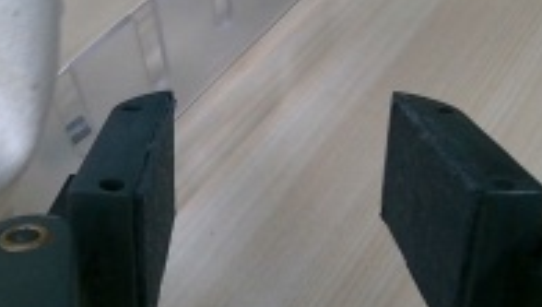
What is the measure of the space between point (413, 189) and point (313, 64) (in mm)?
180

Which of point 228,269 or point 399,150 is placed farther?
point 228,269

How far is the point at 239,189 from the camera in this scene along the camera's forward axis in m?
0.24

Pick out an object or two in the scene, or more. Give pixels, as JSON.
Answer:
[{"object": "clear rack", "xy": [211, 6]}]

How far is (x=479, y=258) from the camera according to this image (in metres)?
0.08

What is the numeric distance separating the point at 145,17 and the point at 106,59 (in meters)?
0.02

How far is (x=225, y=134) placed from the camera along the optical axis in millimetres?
256

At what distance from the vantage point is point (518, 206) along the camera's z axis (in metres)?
0.08

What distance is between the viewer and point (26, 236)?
0.07 m

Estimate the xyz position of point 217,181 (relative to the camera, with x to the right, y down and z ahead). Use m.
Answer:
(-0.022, 0.011, 0.245)

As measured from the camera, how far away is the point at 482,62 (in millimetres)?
273

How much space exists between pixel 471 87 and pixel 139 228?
0.22 metres

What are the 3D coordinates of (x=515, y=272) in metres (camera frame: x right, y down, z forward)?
(0.033, 0.016, 0.083)

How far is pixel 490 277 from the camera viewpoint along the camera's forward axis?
8.3 cm

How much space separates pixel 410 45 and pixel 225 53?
86 mm

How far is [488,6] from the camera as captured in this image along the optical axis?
290 millimetres

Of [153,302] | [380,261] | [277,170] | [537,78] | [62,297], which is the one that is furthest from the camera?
[537,78]

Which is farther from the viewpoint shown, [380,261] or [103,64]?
[380,261]
